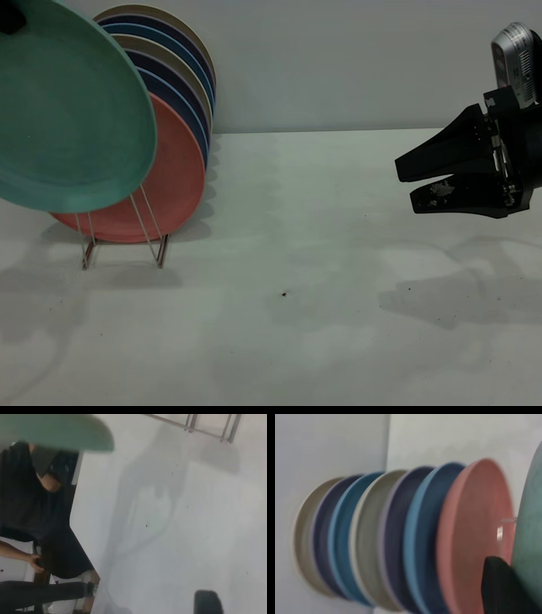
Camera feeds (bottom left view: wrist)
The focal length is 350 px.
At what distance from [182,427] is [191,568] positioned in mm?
191

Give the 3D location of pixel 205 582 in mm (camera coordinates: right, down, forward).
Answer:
(81, 76, 389)

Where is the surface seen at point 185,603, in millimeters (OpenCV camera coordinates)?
(62, 109, 418)

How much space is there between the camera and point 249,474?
34.8 cm

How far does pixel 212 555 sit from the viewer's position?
15.09 inches

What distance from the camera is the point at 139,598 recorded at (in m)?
0.528

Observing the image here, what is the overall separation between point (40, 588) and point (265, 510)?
238.3 centimetres

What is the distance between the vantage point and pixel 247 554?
336 mm

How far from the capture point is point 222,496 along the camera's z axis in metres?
0.381

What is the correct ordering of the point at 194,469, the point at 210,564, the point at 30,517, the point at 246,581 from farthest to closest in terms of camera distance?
the point at 30,517 → the point at 194,469 → the point at 210,564 → the point at 246,581

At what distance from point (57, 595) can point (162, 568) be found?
2217 mm

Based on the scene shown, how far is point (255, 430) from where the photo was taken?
0.349 meters

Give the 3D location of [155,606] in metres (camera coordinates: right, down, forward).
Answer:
(0.030, 0.129, 0.481)

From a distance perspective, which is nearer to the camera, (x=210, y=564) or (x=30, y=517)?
(x=210, y=564)

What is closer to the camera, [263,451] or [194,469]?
[263,451]

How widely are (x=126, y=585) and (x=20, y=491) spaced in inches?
43.62

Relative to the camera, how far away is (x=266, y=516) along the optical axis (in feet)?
1.052

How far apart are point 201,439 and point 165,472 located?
86 millimetres

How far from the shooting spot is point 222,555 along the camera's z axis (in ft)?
1.207

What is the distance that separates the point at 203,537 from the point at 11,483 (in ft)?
4.228

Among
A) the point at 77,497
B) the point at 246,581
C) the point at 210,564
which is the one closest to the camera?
the point at 246,581

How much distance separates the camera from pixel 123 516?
0.624 metres
